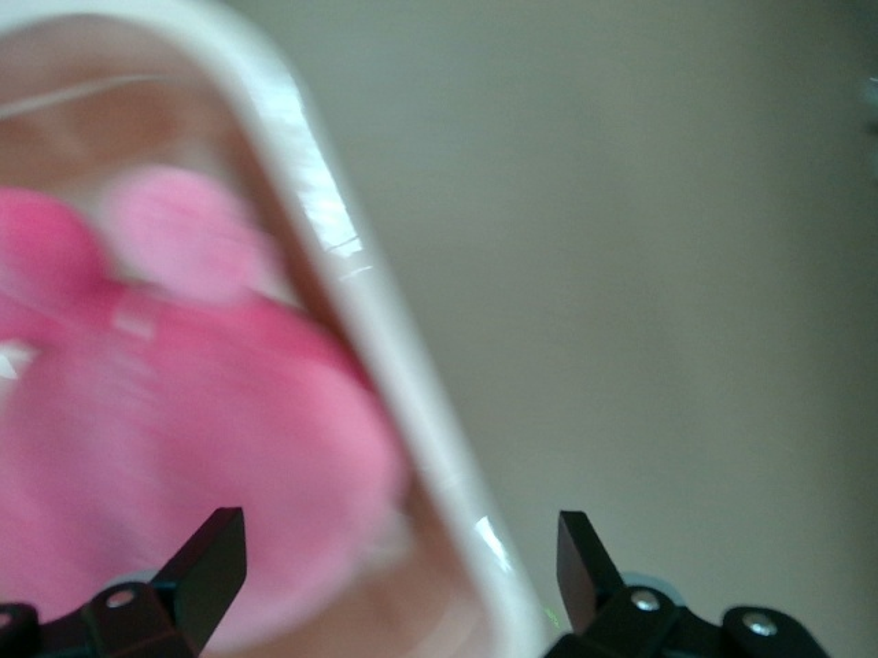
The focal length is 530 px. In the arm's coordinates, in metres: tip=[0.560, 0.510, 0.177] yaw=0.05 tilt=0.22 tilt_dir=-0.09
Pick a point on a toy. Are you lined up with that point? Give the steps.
Toy: at (180, 413)
Spot straight below the gripper: (376, 431)
Offset right in the picture ≈ -0.083 m
Offset up in the picture ≈ 0.017 m
Picture right, in the arm's axes = (cos(yaw), sin(yaw)) = (cos(0.05), sin(0.05)) = (0.999, 0.050)
Picture up, in the arm's axes = (-sin(yaw), cos(yaw)) = (-0.050, 0.999)
Move = offset right × picture right + offset up × picture up = -0.083 × (0.999, 0.050) + 0.017 × (-0.050, 0.999) = (-0.084, 0.013) m
Goal = tip + move = (0.560, 0.510) + (-0.084, 0.013) = (0.476, 0.523) m
Length of the move = √((-0.084)² + 0.013²) = 0.085 m
Lined up (within 0.02 m)? 0.085 ≥ 0.02, so no
